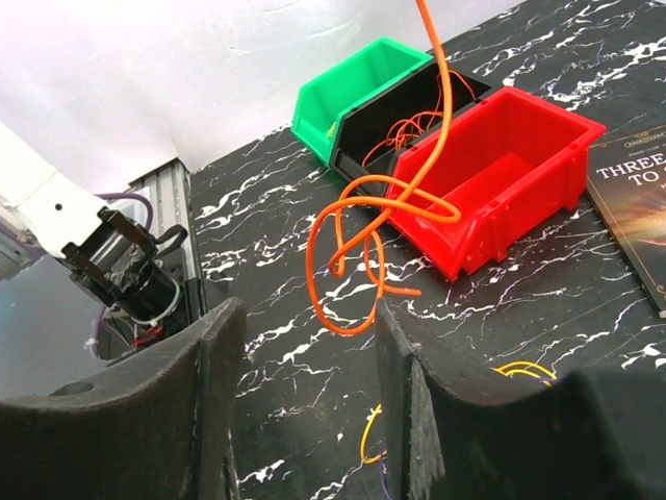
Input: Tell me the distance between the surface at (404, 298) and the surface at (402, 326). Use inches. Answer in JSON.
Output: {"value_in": 13.2}
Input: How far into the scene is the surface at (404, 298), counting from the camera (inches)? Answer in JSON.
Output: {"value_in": 17.3}
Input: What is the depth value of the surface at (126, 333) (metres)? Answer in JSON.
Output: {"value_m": 0.536}
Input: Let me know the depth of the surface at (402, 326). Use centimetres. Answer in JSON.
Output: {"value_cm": 11.1}
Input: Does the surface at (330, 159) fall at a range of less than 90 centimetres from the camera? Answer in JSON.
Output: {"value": true}
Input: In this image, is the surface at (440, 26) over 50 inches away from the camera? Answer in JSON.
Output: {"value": false}
